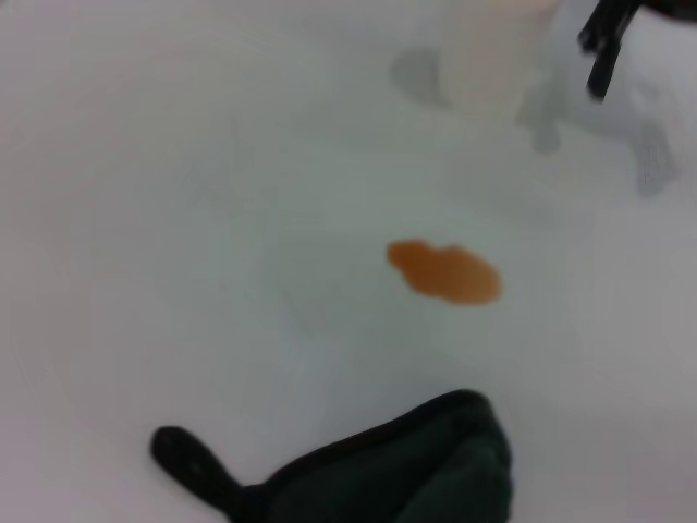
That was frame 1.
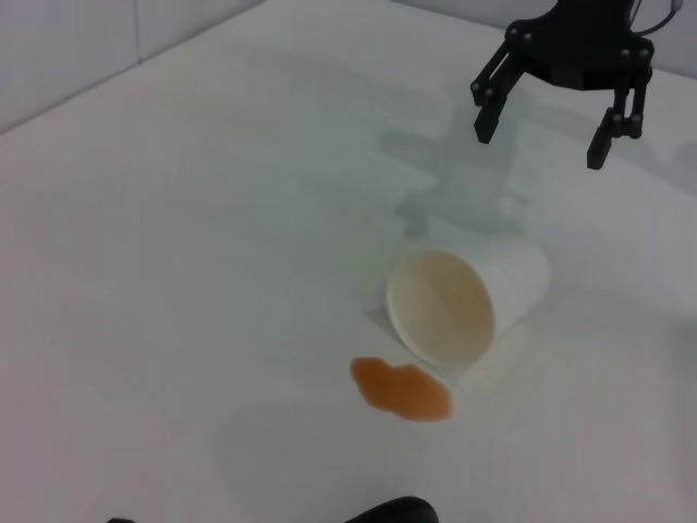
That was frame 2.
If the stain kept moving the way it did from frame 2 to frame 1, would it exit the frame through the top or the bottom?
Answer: the top
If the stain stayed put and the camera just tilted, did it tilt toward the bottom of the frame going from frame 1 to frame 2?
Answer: no
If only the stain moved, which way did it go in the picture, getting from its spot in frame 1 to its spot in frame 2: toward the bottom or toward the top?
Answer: toward the bottom
